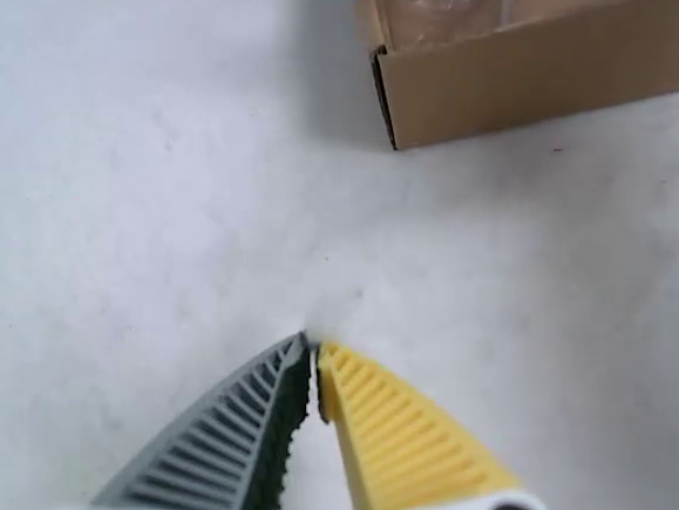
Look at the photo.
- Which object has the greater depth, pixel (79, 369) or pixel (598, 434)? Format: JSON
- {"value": "pixel (79, 369)"}
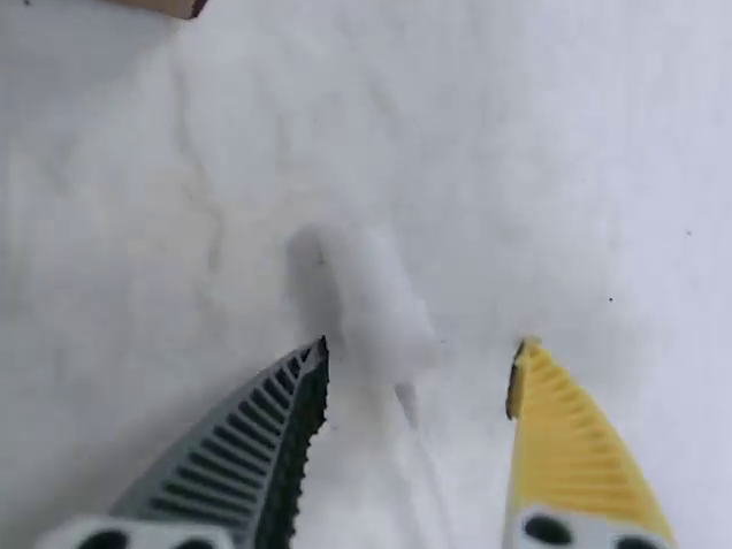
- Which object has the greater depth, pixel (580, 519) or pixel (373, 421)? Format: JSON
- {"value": "pixel (373, 421)"}
